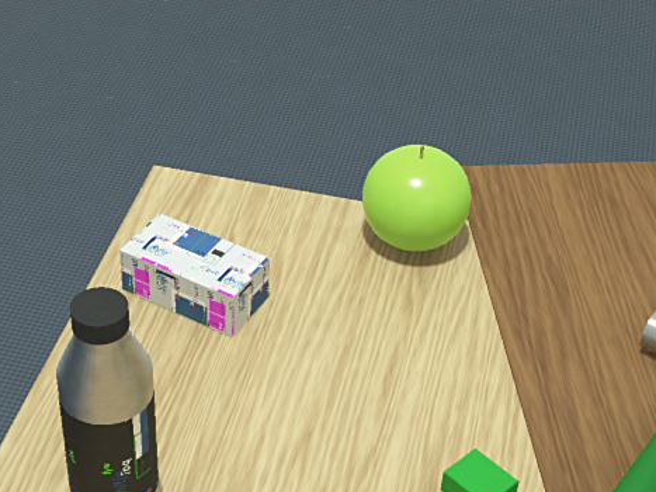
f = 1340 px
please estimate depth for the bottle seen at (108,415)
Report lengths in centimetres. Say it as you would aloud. seventy centimetres
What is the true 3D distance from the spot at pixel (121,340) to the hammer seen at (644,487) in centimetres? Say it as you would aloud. thirty-one centimetres
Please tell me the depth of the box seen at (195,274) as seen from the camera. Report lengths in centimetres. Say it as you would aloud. eighty-seven centimetres
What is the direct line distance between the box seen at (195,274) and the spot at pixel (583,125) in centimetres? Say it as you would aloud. one hundred eighty-four centimetres
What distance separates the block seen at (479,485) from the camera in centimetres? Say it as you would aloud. seventy-seven centimetres
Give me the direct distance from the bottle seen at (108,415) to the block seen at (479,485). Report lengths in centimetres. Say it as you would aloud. twenty-two centimetres
